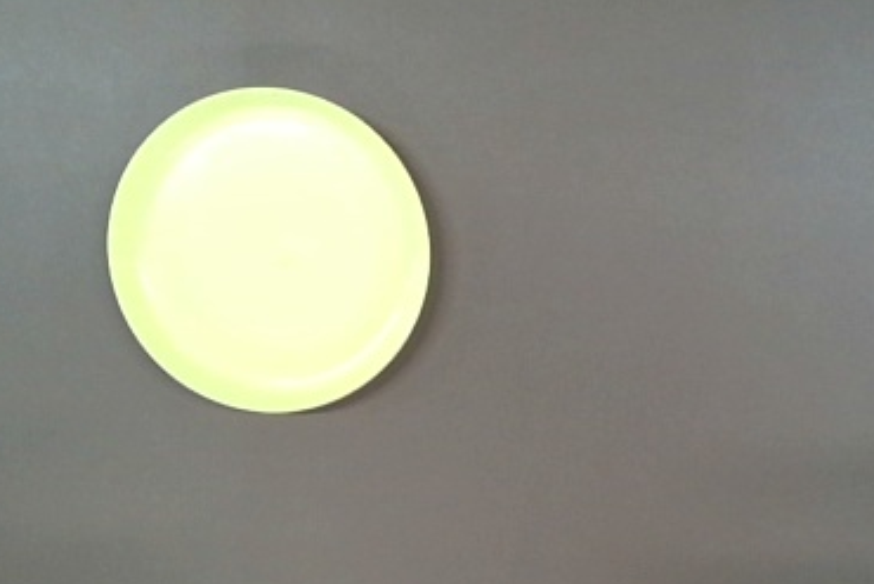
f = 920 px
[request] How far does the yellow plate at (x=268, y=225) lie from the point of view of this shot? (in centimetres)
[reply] Around 53.2cm.
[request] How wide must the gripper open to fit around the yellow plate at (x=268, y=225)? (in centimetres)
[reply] Around 18.3cm.
